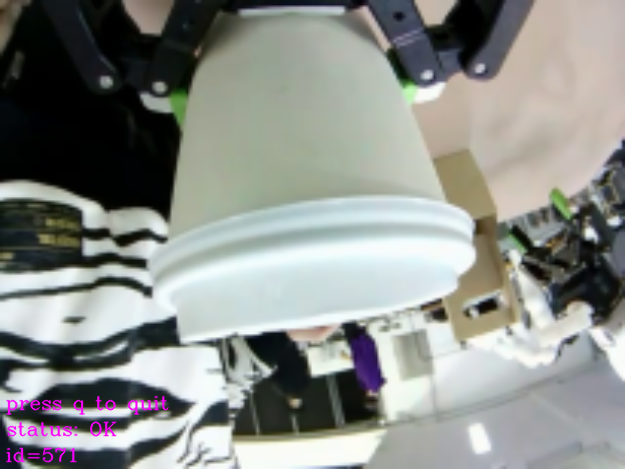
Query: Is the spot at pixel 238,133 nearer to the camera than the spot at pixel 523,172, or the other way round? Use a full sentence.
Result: Comparing how far the spot at pixel 523,172 and the spot at pixel 238,133 are from the camera, the nearer is the spot at pixel 238,133.
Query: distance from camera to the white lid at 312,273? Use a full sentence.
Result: Relative to the camera, the white lid at 312,273 sits at a depth of 6.1 centimeters.
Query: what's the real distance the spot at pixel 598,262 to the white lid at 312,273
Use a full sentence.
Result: A straight line from the spot at pixel 598,262 to the white lid at 312,273 would be 45.9 centimeters long.
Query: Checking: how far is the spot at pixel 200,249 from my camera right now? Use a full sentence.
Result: Relative to the camera, the spot at pixel 200,249 sits at a depth of 6.4 centimeters.
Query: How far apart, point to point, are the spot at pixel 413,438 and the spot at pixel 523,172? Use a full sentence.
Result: The Euclidean distance from the spot at pixel 413,438 to the spot at pixel 523,172 measures 523.3 centimeters.
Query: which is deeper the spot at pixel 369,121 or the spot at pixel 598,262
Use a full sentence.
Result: Comparing how far the spot at pixel 369,121 and the spot at pixel 598,262 are from the camera, the farther is the spot at pixel 598,262.
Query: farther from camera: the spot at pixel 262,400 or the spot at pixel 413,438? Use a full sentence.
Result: Looking at the spot at pixel 262,400 and the spot at pixel 413,438, the one further back is the spot at pixel 262,400.
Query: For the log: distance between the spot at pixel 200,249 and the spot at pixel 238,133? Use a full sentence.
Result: The vector from the spot at pixel 200,249 to the spot at pixel 238,133 has a length of 2.6 centimeters.
